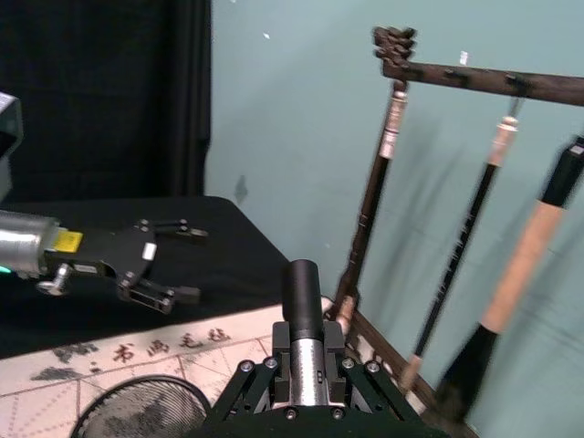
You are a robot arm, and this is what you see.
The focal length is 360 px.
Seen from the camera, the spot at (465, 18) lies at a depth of 34.8 cm.
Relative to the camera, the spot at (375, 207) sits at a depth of 31.5 cm.
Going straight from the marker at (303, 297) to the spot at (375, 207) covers 17.0 cm.
